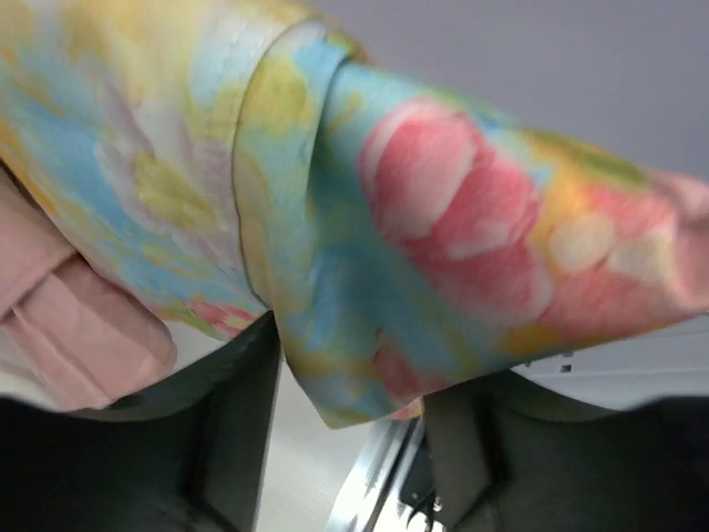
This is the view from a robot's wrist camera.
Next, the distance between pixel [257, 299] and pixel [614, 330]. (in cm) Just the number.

8.9

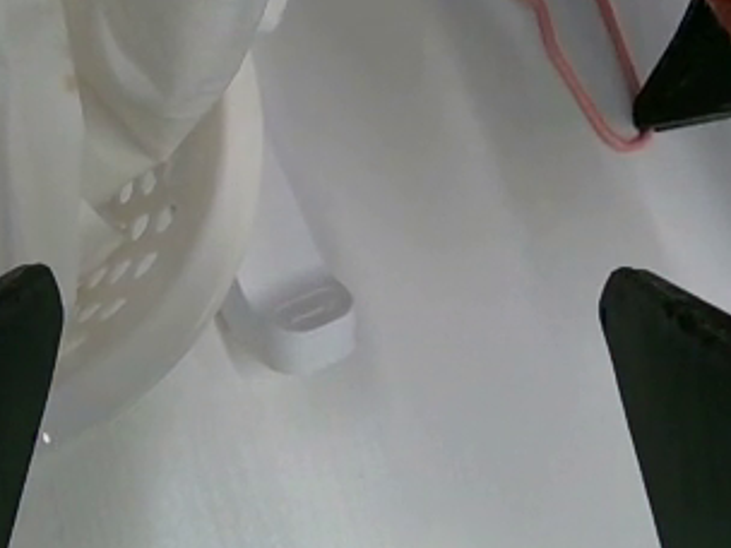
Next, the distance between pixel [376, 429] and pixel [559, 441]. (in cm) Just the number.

7.4

